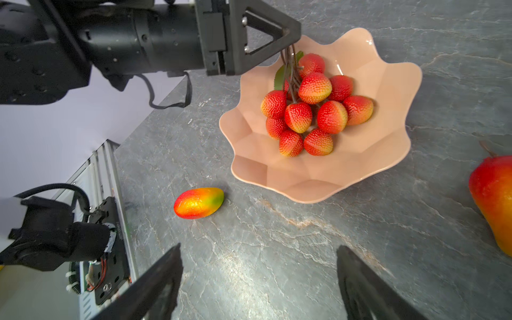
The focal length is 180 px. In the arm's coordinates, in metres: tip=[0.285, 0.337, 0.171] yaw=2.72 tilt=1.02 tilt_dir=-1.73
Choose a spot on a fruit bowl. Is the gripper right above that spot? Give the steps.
Fruit bowl: pixel (372, 146)
Where the gripper would land: (307, 257)
Offset right in the picture ≈ 0.096 m
Offset up in the picture ≈ 0.108 m
Picture right, in the arm's axes = (cos(yaw), sin(yaw)) = (cos(2.72), sin(2.72)) = (-0.912, 0.409)
Picture up, in the arm's axes = (-sin(yaw), cos(yaw)) = (-0.409, -0.912)
Move = offset right * picture right + offset up * picture up = 0.096 * (-0.912, 0.409) + 0.108 * (-0.409, -0.912) = (-0.132, -0.059) m
New position = tip + move = (0.285, 0.337) + (-0.132, -0.059) = (0.153, 0.278) m
Distance to move = sqrt((-0.132)^2 + (-0.059)^2) = 0.145 m
Lined up (within 0.02 m)? 0.145 >= 0.02, so no
